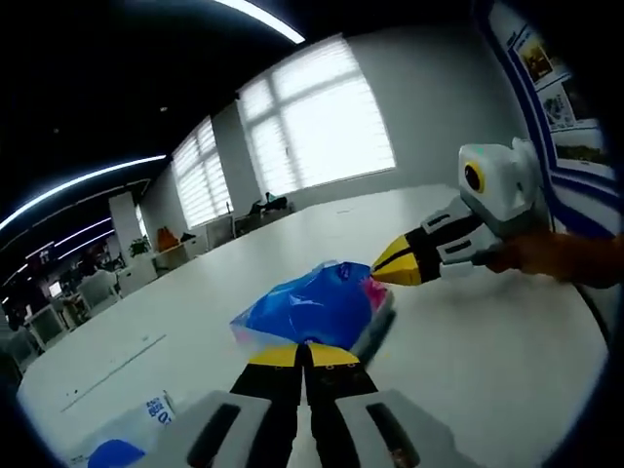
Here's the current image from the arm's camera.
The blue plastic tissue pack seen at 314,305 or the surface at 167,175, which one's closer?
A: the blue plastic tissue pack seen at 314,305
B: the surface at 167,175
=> A
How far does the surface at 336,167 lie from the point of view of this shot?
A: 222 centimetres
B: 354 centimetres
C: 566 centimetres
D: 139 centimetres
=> A
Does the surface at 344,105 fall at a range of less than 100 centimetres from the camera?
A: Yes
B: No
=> B
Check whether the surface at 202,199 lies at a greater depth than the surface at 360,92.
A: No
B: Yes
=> B
